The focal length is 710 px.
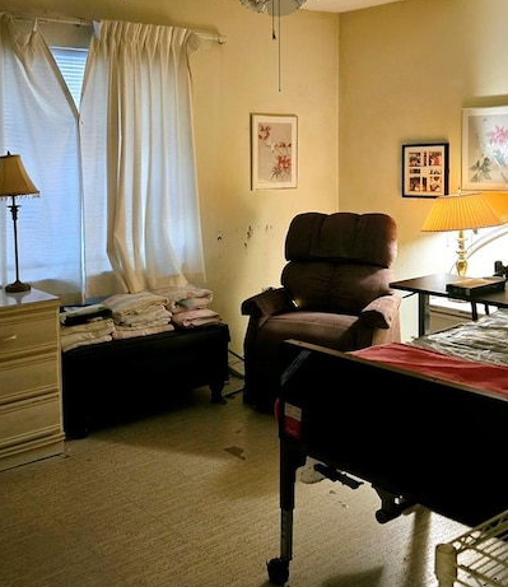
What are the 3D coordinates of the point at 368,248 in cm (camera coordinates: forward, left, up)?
(435, -70, 27)

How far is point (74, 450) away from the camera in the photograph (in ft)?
12.0

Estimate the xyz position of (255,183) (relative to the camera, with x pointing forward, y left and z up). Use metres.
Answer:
(4.99, -0.01, 0.77)

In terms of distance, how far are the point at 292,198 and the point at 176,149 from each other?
1113 millimetres

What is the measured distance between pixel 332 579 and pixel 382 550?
276mm

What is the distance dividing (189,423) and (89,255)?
1149 millimetres

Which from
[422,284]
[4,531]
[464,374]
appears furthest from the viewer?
[422,284]

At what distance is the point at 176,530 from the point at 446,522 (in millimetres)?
1086

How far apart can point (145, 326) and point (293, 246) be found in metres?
1.15

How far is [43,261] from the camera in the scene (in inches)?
160

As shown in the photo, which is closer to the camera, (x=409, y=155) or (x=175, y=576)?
(x=175, y=576)

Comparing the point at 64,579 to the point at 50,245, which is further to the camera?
the point at 50,245

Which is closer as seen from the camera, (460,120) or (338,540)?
(338,540)

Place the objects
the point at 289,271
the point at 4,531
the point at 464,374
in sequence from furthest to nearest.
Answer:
1. the point at 289,271
2. the point at 4,531
3. the point at 464,374

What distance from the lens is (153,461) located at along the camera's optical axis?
3.52 m

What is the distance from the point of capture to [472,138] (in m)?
4.58

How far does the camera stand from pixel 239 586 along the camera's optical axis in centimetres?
251

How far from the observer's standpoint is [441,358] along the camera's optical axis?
259 cm

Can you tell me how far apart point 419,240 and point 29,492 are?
309 cm

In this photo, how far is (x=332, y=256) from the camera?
447 centimetres

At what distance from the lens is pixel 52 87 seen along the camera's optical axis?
3951mm

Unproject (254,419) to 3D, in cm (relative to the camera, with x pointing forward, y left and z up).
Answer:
(407, 0, -71)

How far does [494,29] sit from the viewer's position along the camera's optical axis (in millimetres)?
4394
